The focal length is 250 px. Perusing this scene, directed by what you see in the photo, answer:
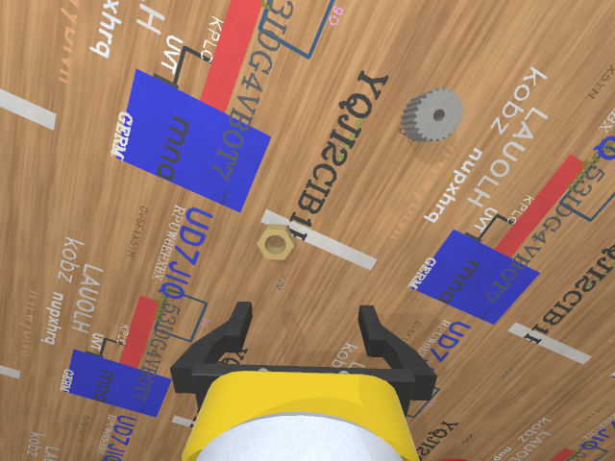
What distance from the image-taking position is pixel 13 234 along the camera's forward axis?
0.665 feet

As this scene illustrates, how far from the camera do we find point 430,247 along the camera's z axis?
214 millimetres

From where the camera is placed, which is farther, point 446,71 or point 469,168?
point 469,168

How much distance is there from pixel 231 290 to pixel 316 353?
0.109 metres

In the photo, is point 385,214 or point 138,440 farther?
point 138,440

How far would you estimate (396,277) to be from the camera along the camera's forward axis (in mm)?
223

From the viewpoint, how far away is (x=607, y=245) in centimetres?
21.7

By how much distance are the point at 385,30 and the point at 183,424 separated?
1.381ft

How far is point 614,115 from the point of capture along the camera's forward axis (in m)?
0.181

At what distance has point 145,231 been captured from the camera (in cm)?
20.4

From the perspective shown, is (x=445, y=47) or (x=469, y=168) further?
(x=469, y=168)

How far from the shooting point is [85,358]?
24.8 centimetres

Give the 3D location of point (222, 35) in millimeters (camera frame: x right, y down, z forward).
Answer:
(-55, -127, 160)

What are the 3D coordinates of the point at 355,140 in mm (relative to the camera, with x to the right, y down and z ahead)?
(35, -67, 183)

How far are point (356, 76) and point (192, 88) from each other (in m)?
0.113

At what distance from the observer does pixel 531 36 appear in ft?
0.538

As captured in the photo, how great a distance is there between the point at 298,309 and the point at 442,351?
0.515 feet
